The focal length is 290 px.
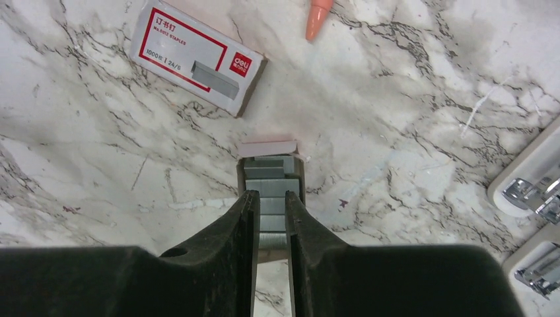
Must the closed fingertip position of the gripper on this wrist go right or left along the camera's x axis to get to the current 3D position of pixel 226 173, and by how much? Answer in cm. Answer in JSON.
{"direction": "left", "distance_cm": 3.1}

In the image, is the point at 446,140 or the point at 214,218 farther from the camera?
the point at 214,218

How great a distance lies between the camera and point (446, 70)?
158mm

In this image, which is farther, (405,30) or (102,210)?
(102,210)

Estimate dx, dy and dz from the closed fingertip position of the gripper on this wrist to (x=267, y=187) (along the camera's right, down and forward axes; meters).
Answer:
(-0.004, -0.002, 0.032)

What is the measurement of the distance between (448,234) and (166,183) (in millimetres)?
194

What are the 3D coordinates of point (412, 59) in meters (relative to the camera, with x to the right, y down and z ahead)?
(0.073, -0.056, 0.158)

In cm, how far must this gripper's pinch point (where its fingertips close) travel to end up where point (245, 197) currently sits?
2.2

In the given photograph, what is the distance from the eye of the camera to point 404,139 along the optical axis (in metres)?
0.17

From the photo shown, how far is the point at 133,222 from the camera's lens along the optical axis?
0.21 meters

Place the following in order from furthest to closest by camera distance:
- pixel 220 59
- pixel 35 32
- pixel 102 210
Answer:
pixel 102 210
pixel 35 32
pixel 220 59

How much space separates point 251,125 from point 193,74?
0.04 metres

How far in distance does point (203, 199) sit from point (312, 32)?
0.420 ft

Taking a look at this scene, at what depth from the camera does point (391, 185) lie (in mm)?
183

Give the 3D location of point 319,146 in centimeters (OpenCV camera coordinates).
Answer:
(2.4, -0.9, 17.9)

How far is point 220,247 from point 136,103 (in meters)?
0.14

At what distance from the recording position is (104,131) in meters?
0.19

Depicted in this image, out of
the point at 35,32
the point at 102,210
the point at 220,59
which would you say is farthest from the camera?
the point at 102,210

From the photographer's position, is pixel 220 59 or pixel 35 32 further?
pixel 35 32

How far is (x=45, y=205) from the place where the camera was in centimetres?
21.3

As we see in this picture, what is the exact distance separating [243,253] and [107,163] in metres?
0.15

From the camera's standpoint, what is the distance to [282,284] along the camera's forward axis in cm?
21.7

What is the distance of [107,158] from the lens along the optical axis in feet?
0.64

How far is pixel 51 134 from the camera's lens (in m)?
0.19

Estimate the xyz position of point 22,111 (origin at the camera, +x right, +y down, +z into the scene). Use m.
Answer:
(-0.174, -0.033, 0.190)

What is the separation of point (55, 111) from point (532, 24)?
28.6 cm

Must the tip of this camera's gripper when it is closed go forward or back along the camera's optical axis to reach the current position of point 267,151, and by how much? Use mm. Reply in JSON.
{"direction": "forward", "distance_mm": 25}
